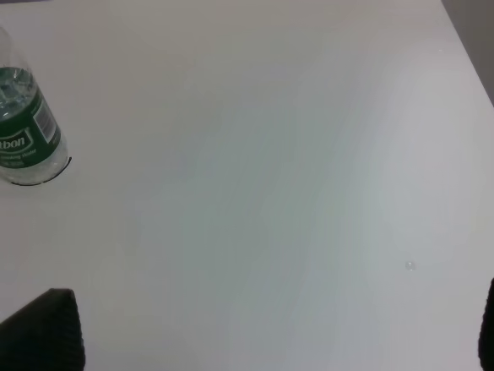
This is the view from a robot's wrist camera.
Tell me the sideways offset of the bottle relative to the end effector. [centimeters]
left: 18.9
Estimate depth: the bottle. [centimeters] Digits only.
40.9
